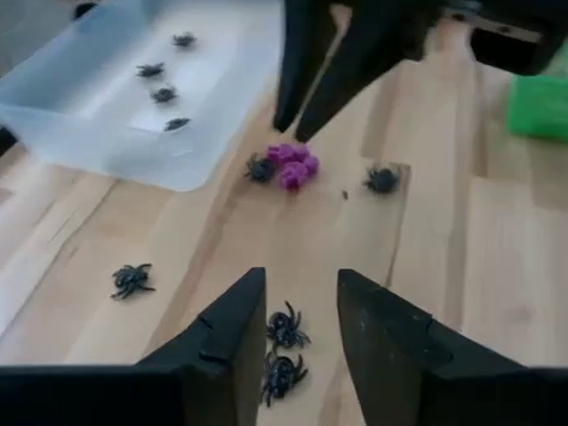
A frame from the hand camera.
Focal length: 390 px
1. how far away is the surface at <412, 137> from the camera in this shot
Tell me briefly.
0.336 m, roughly.
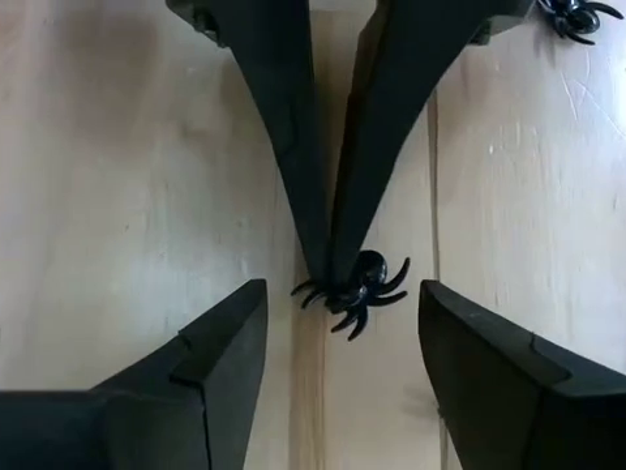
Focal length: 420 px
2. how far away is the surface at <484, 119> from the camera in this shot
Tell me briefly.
0.143 m, roughly.
